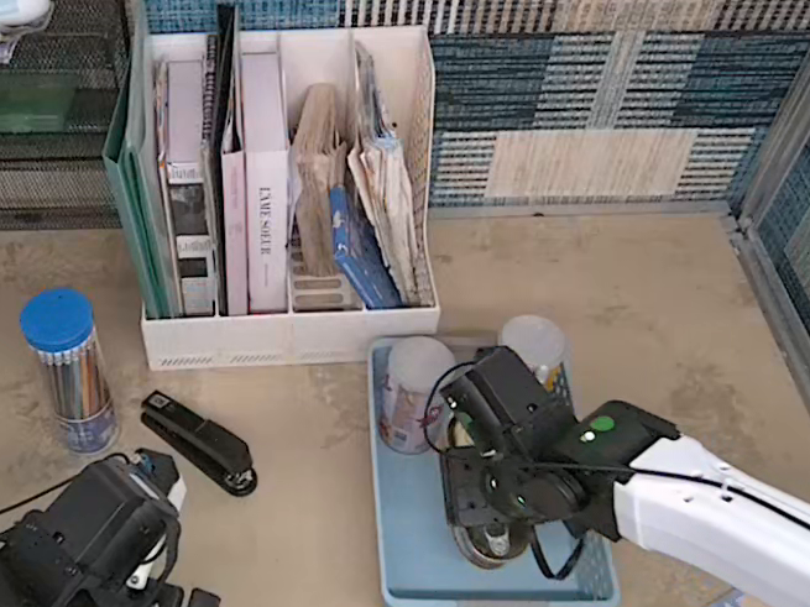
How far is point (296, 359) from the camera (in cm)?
107.3
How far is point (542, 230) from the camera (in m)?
1.218
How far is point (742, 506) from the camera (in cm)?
53.6
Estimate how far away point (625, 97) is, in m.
1.147
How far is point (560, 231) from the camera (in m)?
1.216
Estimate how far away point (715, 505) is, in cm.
54.3
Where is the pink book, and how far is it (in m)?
(259, 246), 1.013 m
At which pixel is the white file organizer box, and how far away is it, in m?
(292, 181), 0.957 m
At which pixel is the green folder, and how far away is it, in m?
(134, 147), 0.847 m
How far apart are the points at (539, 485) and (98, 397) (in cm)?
48.4
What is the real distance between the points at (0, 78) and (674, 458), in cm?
84.9
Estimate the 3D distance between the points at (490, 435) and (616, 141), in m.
0.658
